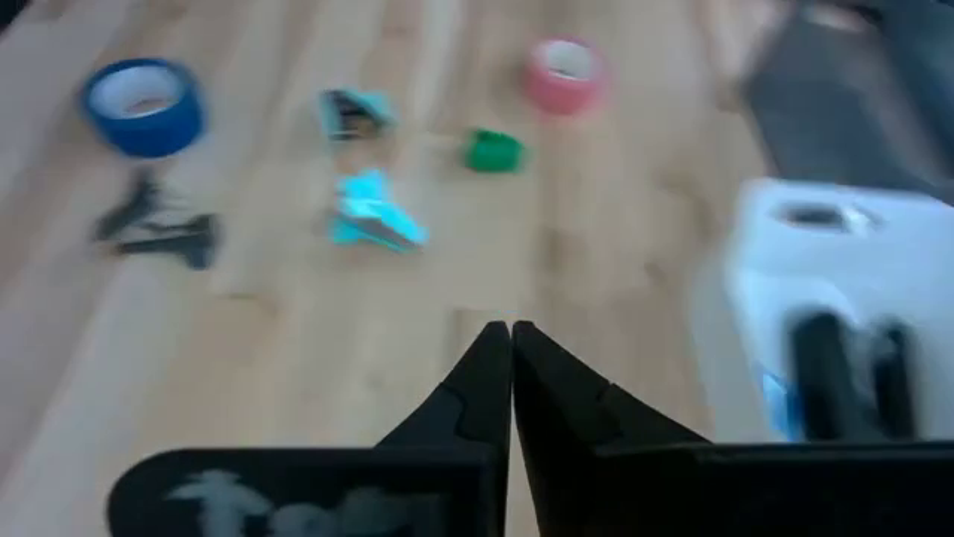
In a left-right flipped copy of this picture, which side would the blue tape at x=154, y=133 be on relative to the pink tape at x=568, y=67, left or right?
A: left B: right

B

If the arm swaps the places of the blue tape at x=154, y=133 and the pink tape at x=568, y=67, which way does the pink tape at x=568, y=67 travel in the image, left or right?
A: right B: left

B

